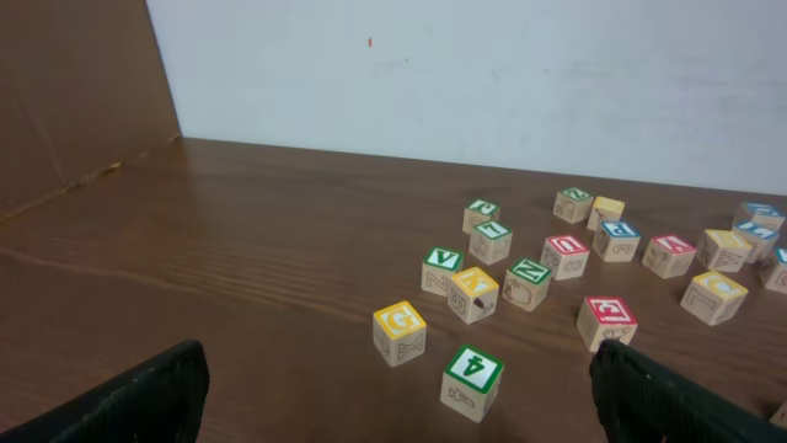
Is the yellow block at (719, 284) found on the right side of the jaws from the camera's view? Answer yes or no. Yes.
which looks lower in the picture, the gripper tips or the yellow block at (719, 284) The gripper tips.
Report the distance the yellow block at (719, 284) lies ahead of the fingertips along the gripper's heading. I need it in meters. Approximately 0.203 m.
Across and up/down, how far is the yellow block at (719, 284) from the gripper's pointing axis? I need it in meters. 0.270 m to the right, then 0.120 m down.
